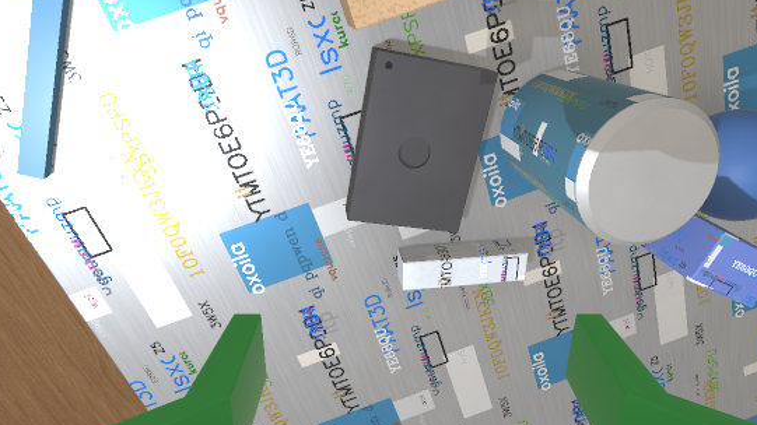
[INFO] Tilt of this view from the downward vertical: 24°
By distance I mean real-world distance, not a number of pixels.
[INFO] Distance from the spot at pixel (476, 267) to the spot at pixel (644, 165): 14cm
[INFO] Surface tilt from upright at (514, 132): 0°
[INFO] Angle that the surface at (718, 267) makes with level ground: 0°
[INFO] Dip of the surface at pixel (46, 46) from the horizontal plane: 0°
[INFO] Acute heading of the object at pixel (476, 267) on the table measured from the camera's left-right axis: 1°
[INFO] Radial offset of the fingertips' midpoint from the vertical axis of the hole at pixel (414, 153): 4cm
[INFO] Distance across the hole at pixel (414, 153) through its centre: 2cm
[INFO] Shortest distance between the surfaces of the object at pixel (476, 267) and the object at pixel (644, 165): 5cm
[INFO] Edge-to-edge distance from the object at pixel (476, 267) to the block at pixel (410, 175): 2cm
